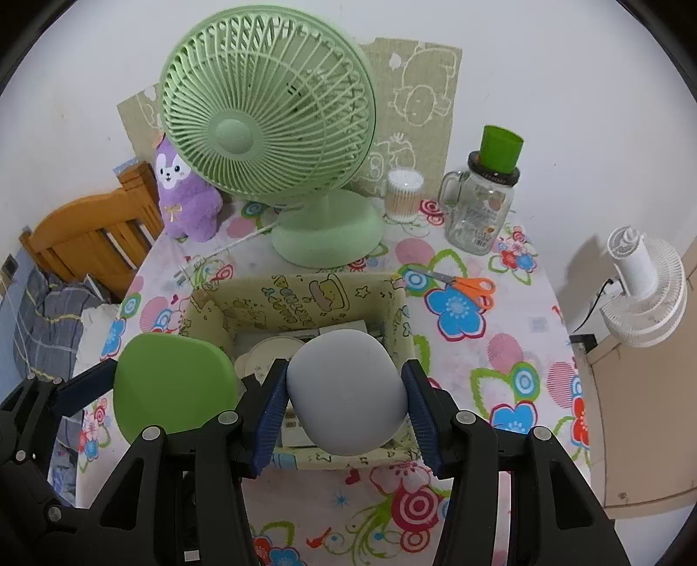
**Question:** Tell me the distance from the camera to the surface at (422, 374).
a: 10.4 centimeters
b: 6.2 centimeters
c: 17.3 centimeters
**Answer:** a

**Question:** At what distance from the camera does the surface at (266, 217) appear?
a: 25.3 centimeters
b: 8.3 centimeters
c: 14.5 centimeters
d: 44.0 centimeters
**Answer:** d

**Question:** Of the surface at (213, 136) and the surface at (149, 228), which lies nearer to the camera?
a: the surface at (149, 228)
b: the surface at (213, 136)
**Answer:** b

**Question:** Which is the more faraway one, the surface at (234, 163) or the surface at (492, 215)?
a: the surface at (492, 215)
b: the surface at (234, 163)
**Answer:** a

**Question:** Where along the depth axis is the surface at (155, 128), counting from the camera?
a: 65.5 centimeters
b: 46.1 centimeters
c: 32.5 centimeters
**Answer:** c

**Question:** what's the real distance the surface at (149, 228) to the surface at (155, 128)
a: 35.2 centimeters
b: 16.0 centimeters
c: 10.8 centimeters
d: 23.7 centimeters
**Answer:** d

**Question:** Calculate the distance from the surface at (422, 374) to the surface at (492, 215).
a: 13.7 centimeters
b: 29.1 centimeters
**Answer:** b

